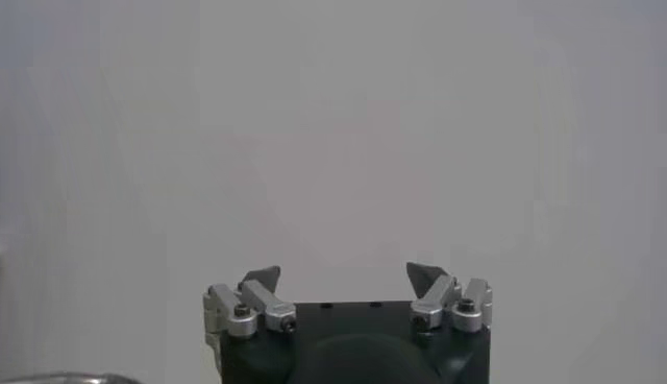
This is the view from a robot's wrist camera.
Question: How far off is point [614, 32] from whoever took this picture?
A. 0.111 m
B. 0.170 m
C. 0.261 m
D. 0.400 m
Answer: D

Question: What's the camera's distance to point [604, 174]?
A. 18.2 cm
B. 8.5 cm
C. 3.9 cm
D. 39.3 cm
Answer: D

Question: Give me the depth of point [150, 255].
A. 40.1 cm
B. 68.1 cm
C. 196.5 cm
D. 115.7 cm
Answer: A

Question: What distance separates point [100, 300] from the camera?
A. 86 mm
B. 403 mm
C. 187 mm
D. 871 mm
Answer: B

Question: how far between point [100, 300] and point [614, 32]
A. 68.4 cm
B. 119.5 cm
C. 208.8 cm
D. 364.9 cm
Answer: A

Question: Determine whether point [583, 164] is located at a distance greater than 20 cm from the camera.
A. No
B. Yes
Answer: B

